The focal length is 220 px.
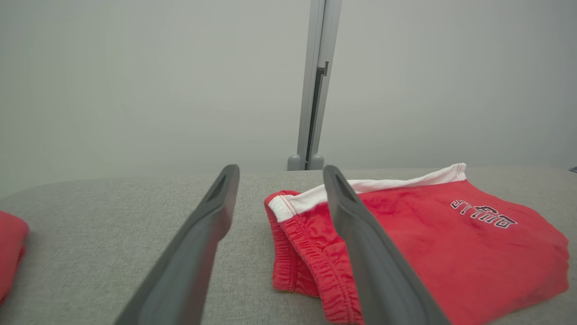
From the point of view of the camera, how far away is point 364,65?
55.2 cm

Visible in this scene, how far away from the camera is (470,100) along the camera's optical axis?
2.056 ft

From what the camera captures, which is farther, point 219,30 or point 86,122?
point 86,122

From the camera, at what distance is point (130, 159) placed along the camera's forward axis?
0.600m

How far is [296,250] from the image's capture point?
0.545ft

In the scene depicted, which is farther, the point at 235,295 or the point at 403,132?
the point at 403,132

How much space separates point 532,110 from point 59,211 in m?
1.160

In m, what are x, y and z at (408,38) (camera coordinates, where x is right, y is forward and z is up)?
(0.297, 0.530, 0.289)

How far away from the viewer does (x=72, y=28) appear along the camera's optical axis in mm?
440

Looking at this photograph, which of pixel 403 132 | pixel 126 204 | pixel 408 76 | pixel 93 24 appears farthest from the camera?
pixel 403 132

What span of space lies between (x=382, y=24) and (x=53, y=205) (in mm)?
688

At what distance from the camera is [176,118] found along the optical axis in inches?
22.09

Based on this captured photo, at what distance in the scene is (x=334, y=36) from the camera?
0.516 meters

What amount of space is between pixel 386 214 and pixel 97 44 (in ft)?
2.139

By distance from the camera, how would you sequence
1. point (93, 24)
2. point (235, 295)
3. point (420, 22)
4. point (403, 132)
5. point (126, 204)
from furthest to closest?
1. point (403, 132)
2. point (420, 22)
3. point (93, 24)
4. point (126, 204)
5. point (235, 295)

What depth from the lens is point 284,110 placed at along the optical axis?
0.586 meters

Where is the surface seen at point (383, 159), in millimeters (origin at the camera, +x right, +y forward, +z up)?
(307, 699, -12)

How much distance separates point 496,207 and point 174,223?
0.375 metres

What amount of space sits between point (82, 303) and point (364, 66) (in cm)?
63.0

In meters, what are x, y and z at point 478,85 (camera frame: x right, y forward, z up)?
(0.548, 0.607, 0.200)

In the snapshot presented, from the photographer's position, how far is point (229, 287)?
0.576 feet

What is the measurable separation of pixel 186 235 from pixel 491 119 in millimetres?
909
